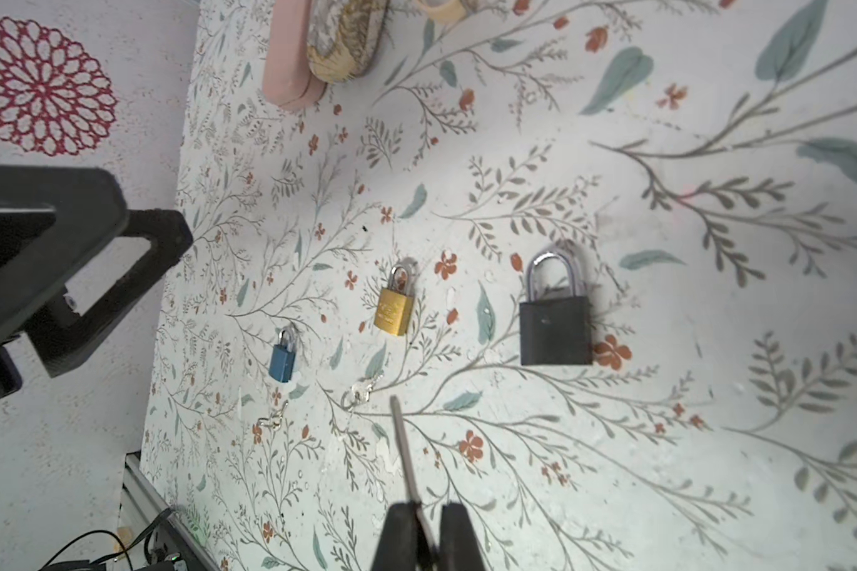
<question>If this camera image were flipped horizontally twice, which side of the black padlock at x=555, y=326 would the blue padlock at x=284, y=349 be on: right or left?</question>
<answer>Left.</answer>
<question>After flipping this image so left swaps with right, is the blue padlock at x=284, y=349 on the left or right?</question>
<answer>Right.</answer>
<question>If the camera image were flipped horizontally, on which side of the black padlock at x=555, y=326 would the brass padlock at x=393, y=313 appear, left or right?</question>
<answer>Right.</answer>
